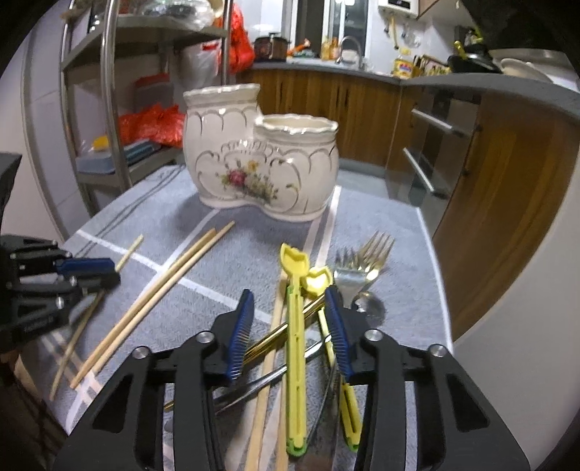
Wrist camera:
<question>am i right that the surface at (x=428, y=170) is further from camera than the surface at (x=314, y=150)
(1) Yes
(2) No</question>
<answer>(1) Yes</answer>
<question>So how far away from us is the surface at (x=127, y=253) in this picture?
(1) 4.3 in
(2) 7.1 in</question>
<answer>(2) 7.1 in</answer>
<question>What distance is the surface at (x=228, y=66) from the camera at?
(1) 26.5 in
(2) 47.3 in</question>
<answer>(1) 26.5 in</answer>
